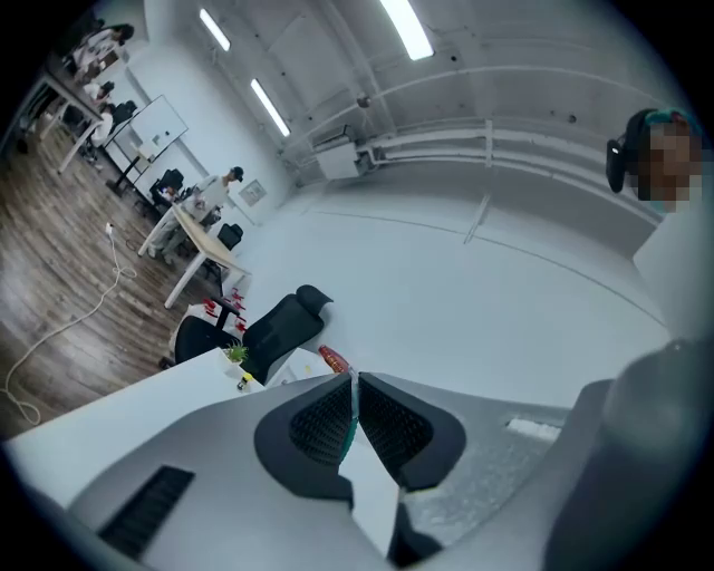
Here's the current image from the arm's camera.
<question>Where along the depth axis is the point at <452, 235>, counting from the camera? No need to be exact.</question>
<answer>around 4 ft</answer>
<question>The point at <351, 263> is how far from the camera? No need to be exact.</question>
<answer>around 5 ft</answer>
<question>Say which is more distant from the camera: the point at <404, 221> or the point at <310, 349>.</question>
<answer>the point at <404, 221></answer>
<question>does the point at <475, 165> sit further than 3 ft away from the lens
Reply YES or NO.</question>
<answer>YES</answer>
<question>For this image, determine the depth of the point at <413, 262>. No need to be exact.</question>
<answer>around 4 ft</answer>
